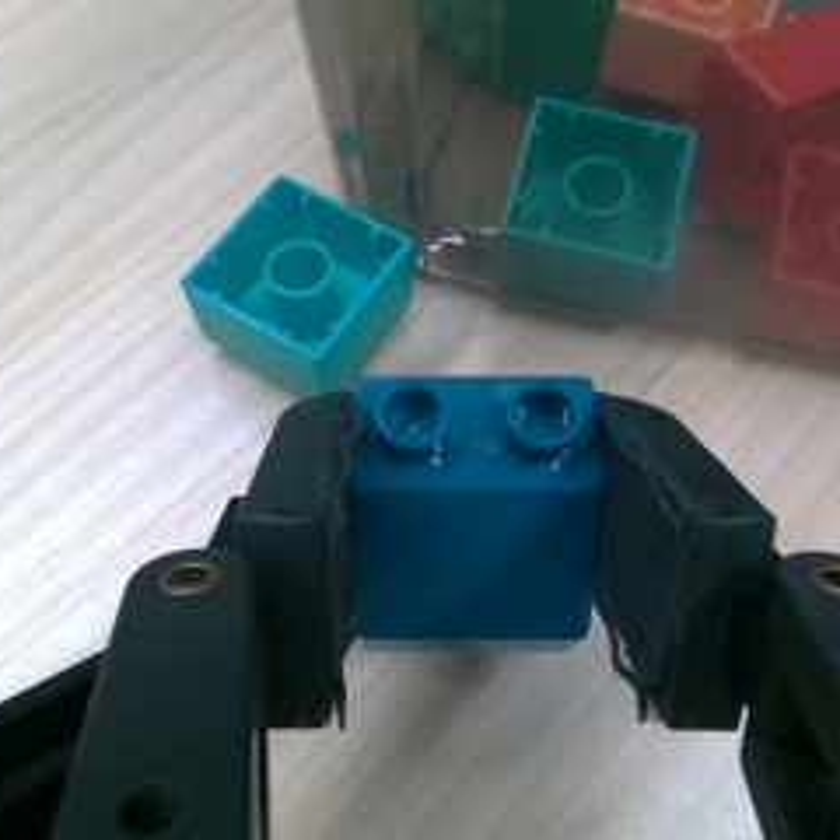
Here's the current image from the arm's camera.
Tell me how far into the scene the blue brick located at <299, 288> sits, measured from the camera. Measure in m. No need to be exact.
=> 0.15 metres
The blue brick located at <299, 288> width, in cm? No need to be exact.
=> 4 centimetres
